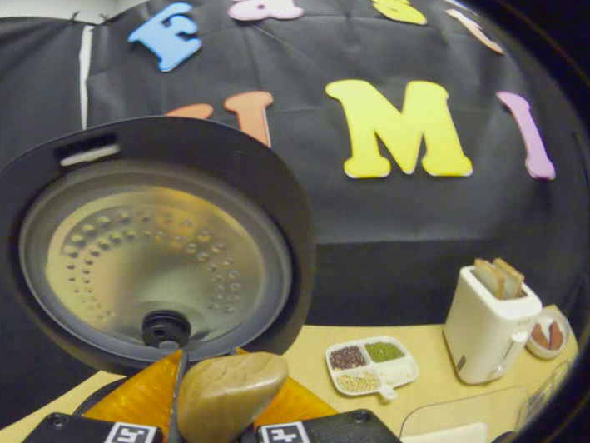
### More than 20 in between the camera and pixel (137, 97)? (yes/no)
yes

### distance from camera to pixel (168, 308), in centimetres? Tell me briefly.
Pixel (168, 308) sits 14.9 cm from the camera.

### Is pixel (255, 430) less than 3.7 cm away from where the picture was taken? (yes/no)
no

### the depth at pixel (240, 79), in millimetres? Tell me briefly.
The distance between the lens and pixel (240, 79) is 687 mm.

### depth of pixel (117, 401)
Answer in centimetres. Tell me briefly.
In this image, the depth of pixel (117, 401) is roughly 6.3 cm.

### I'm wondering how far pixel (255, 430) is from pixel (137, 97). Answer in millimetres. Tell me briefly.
The distance of pixel (137, 97) from pixel (255, 430) is about 987 mm.

